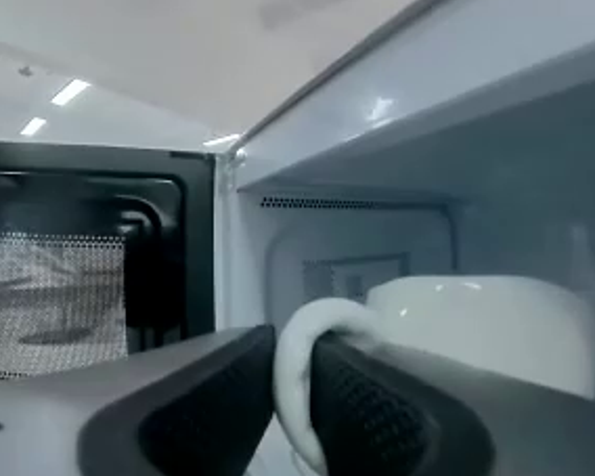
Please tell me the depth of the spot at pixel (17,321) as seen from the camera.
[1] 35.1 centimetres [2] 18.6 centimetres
[2]
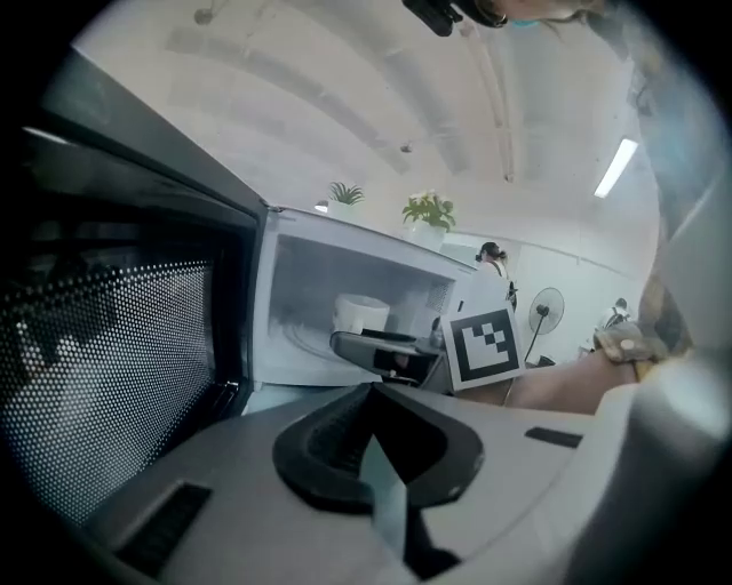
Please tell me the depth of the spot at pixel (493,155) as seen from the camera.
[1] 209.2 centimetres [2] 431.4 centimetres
[1]
